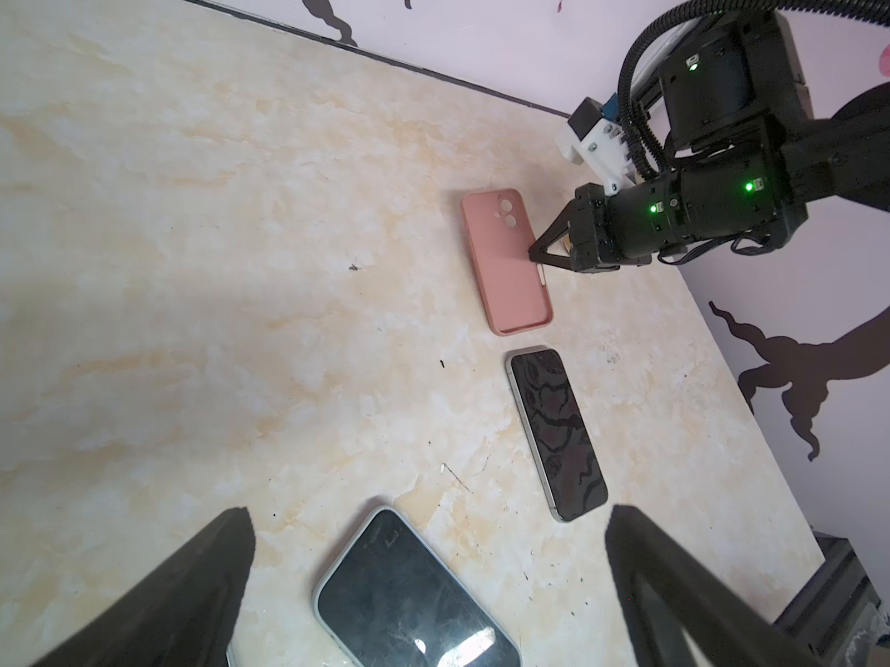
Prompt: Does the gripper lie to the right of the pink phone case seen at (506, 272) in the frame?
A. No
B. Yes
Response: A

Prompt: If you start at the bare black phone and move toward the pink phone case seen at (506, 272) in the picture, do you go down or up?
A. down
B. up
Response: B

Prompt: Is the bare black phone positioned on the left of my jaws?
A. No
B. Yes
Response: A

